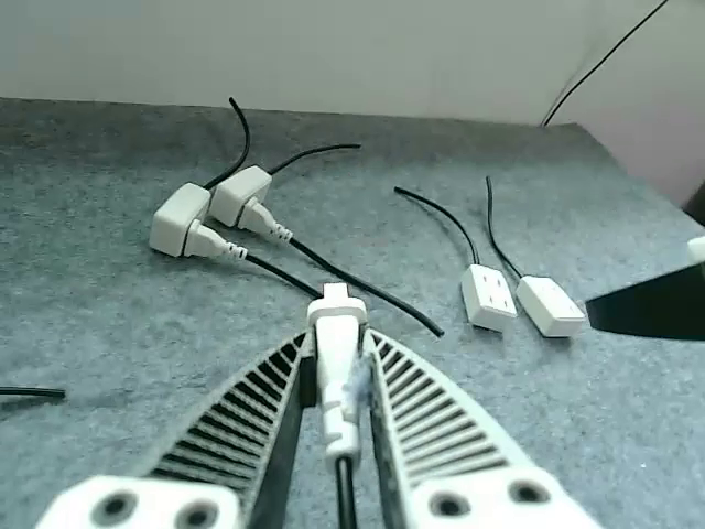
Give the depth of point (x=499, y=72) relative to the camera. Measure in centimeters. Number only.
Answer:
59.9
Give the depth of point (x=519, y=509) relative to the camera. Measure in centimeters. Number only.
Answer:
7.0
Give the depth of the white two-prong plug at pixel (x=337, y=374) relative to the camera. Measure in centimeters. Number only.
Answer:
11.9
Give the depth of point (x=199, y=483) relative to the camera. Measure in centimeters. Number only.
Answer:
8.1
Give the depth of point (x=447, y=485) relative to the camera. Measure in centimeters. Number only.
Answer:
7.4
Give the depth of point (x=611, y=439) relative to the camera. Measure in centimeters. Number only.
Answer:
31.5
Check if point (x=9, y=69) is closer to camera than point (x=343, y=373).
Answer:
Nope
